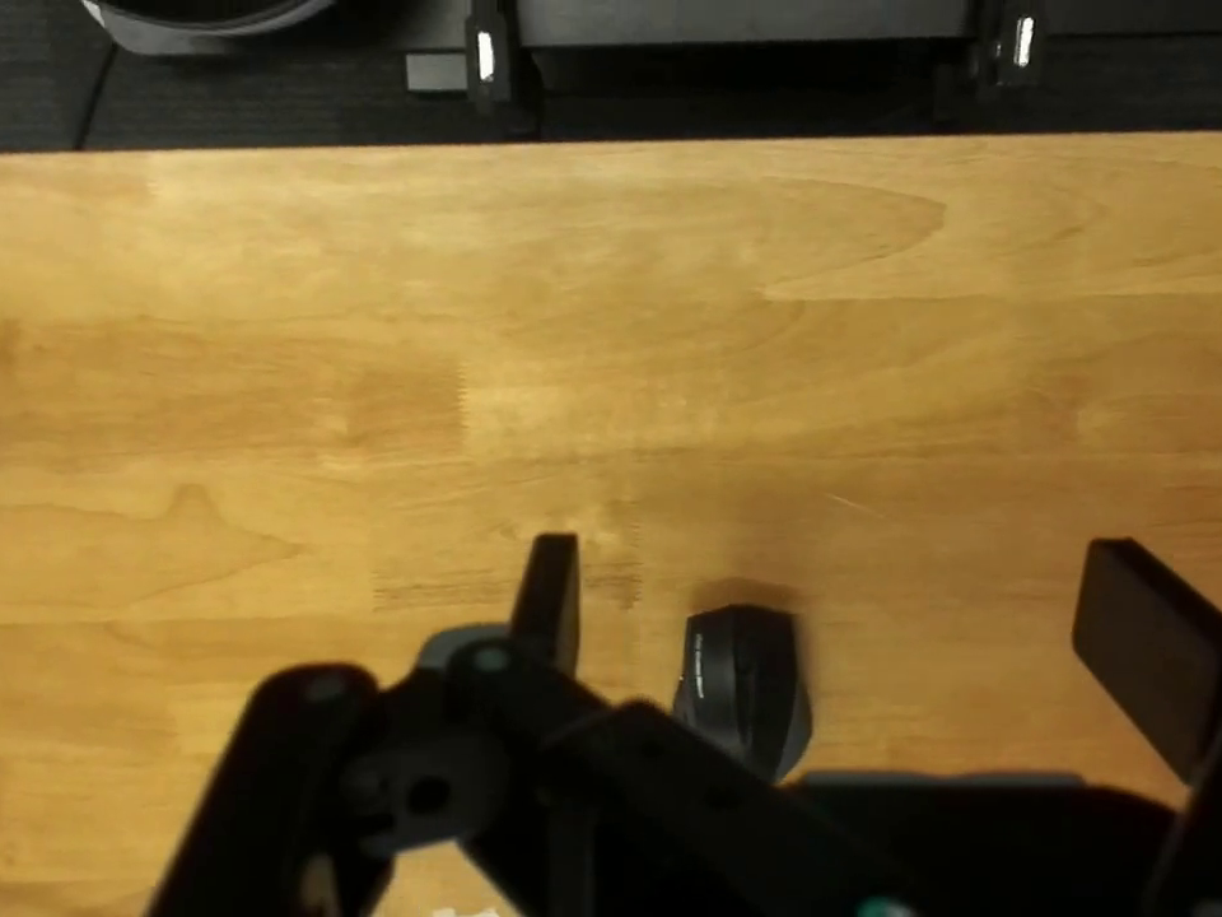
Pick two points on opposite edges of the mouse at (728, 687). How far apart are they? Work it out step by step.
Actual size ~ 6.9 cm
Edges: (679, 679), (810, 701)
Apparent size = sqrt((810 - 679)**2 + (701 - 679)**2) = 133 px
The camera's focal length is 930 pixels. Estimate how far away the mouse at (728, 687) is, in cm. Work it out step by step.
Depth = focal length * actual size / apparent size = 930 * 6.9 / 133 = 48.2 cm
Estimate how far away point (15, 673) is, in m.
0.48
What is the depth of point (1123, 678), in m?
0.15
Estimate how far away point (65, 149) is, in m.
1.16
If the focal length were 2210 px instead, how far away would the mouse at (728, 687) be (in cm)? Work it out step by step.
Depth = focal length * actual size / apparent size = 2210 * 6.9 / 133 = 114.7 cm
